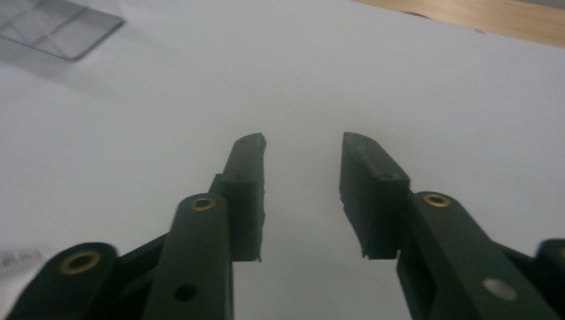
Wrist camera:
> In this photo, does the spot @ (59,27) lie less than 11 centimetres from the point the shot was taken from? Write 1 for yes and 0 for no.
0
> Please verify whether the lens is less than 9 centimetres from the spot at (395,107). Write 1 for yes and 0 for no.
0
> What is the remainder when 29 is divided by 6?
The remainder when 29 is divided by 6 is 5.
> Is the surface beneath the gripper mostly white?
Yes, the surface beneath the gripper is mostly white.
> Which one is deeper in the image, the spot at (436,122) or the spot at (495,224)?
spot at (436,122)
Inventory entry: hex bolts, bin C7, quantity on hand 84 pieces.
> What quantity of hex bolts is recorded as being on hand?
The recorded quantity on hand is 84 pieces.
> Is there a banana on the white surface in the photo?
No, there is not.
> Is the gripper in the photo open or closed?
It is open.
